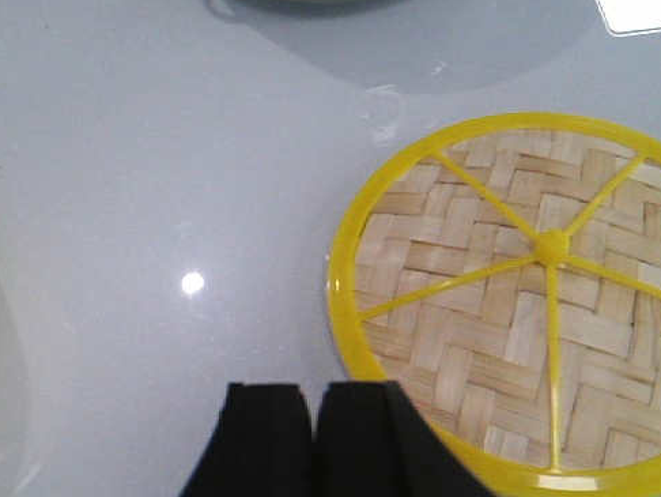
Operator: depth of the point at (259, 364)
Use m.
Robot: Approximately 0.360 m
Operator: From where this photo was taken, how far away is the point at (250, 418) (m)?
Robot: Approximately 0.104 m
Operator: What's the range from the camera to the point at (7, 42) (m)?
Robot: Approximately 0.517 m
